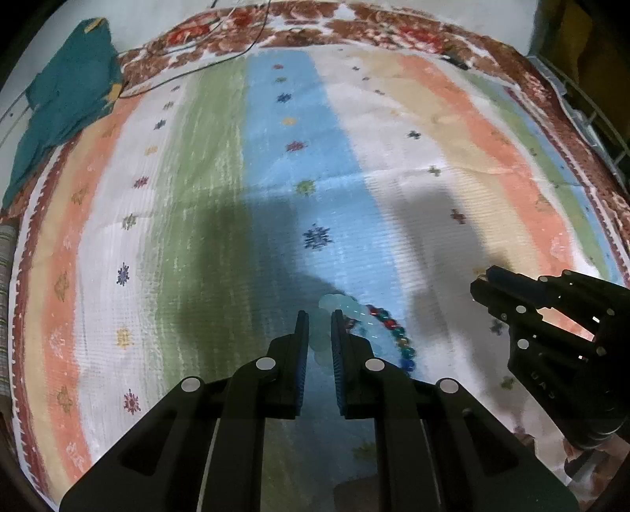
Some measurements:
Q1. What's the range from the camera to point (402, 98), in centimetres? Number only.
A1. 29.5

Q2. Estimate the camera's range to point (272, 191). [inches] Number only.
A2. 8.5

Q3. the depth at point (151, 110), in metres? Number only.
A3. 0.275

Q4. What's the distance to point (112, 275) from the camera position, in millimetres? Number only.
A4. 171

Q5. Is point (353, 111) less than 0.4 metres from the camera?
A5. yes

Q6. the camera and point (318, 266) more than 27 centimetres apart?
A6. no

